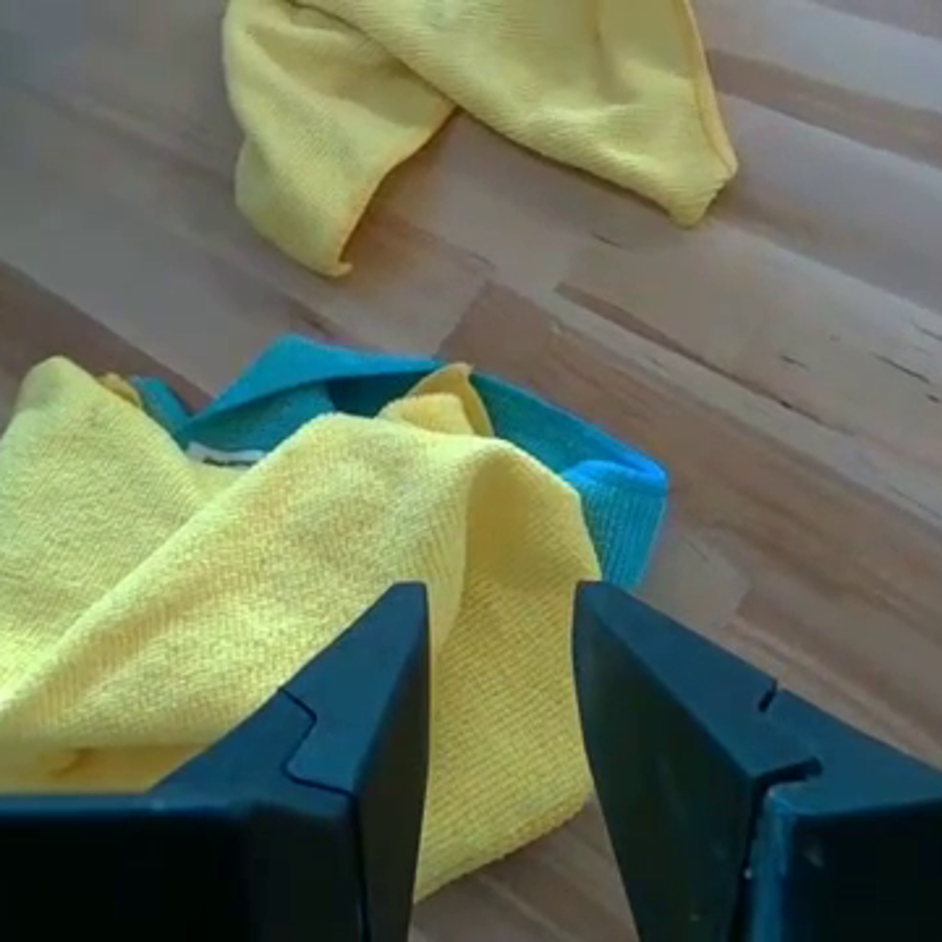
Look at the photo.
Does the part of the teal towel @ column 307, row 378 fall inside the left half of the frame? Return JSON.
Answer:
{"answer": "yes"}
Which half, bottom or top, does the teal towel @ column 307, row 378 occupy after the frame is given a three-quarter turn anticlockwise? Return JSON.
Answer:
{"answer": "top"}
